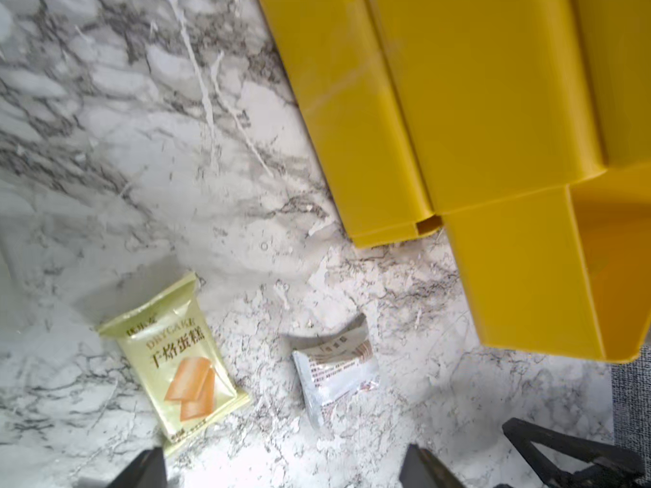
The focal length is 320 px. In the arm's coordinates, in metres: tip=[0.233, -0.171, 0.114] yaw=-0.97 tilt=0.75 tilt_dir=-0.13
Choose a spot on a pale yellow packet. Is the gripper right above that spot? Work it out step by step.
Pale yellow packet: pixel (181, 373)
Where the gripper would land: (190, 392)
Error right in the image ≈ -0.004 m
Error up in the image ≈ 0.010 m
Image right, in the arm's axes = (cos(yaw), sin(yaw)) = (cos(-0.97), sin(-0.97)) = (0.565, -0.825)
Image up, in the arm's axes = (-sin(yaw), cos(yaw)) = (0.825, 0.565)
Move = error right × image right + error up × image up = -0.004 × (0.565, -0.825) + 0.010 × (0.825, 0.565) = (0.006, 0.009) m
Target = tip + move = (0.233, -0.171) + (0.006, 0.009) = (0.239, -0.162) m
Length of the move = √(0.006² + 0.009²) = 0.011 m
Lined up (within 0.02 m)? 0.011 < 0.02, so yes
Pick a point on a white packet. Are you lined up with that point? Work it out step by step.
White packet: pixel (335, 373)
Where the gripper would land: (190, 392)
Error right in the image ≈ 0.092 m
Error up in the image ≈ 0.001 m
Image right, in the arm's axes = (cos(yaw), sin(yaw)) = (cos(-0.97), sin(-0.97)) = (0.565, -0.825)
Image up, in the arm's axes = (-sin(yaw), cos(yaw)) = (0.825, 0.565)
Move = error right × image right + error up × image up = 0.092 × (0.565, -0.825) + 0.001 × (0.825, 0.565) = (0.053, -0.075) m
Target = tip + move = (0.233, -0.171) + (0.053, -0.075) = (0.286, -0.246) m
Length of the move = √(0.053² + (-0.075)²) = 0.092 m
Lined up (within 0.02 m)? 0.092 ≥ 0.02, so no
